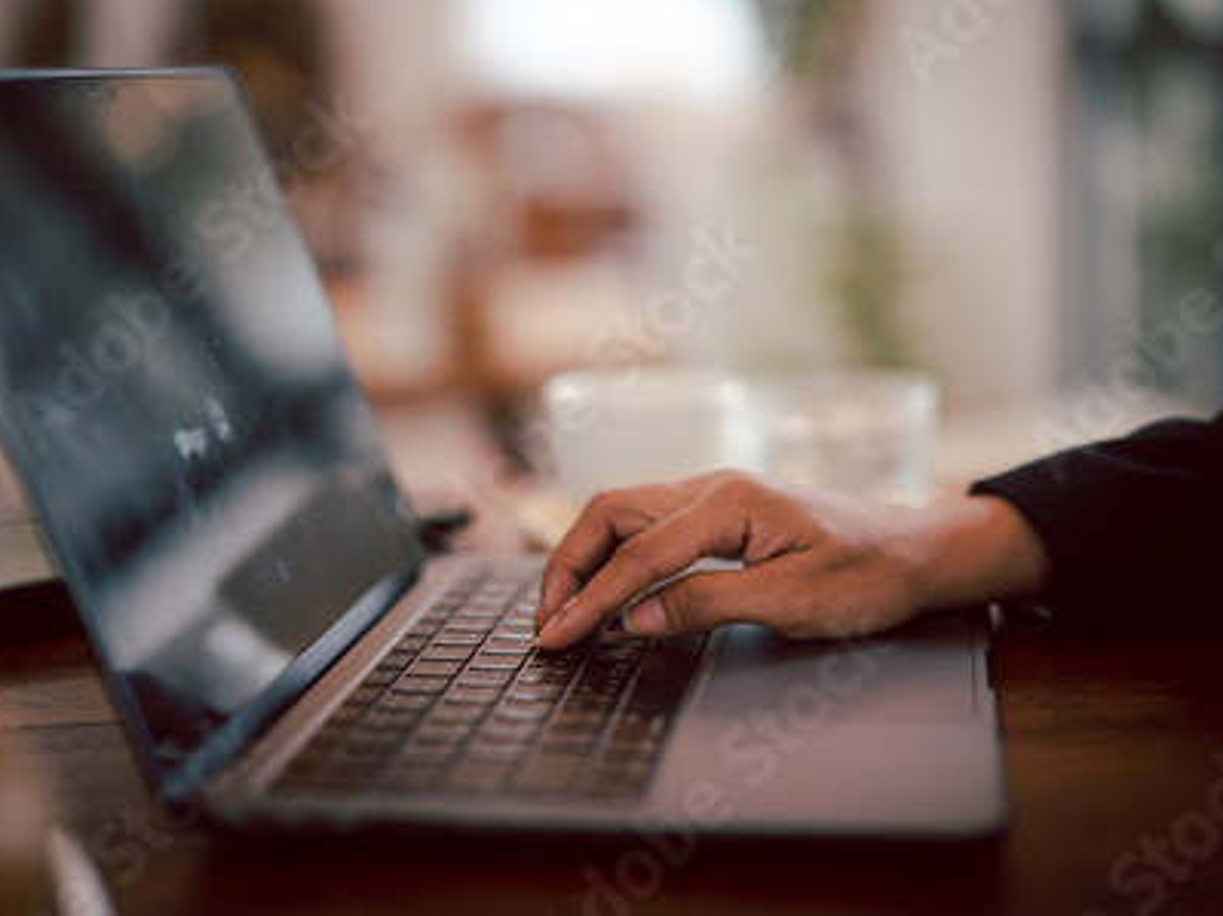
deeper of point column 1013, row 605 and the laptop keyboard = point column 1013, row 605
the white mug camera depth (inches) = 31
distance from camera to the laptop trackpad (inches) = 22
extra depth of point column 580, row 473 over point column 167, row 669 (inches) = 12
